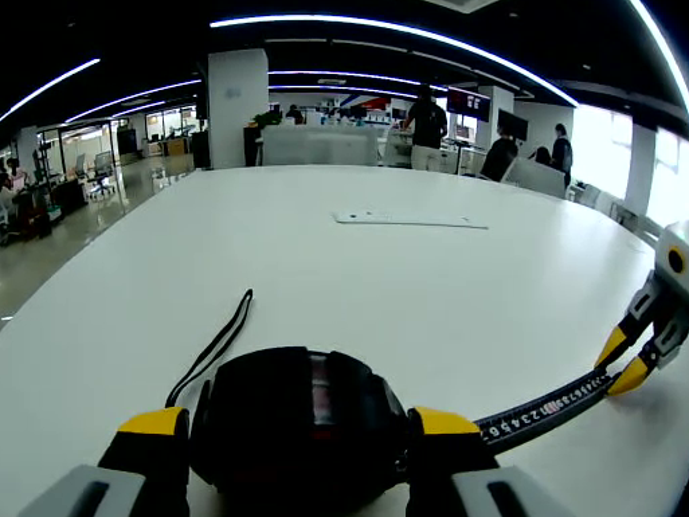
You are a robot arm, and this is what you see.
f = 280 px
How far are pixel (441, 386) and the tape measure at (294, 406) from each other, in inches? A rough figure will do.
6 in
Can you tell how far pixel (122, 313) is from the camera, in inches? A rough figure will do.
8 in
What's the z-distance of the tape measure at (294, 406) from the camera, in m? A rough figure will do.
0.07 m
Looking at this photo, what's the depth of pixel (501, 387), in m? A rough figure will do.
0.18 m
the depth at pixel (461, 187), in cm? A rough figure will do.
85 cm
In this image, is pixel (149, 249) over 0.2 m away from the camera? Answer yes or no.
yes
